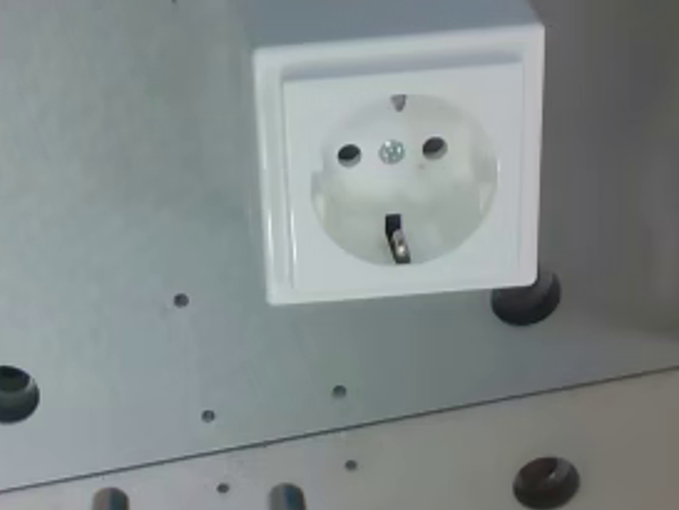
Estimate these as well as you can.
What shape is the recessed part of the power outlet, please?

Round

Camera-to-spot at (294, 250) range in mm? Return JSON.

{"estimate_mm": 332}

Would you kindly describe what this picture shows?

A white electrical socket in a square housing sits against a grey metal surface with several round holes in it.

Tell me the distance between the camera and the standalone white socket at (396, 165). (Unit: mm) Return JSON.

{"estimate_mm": 345}

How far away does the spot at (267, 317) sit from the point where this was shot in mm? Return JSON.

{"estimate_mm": 396}

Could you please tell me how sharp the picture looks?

Slightly soft and blurry

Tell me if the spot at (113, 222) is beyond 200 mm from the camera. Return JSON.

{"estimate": true}

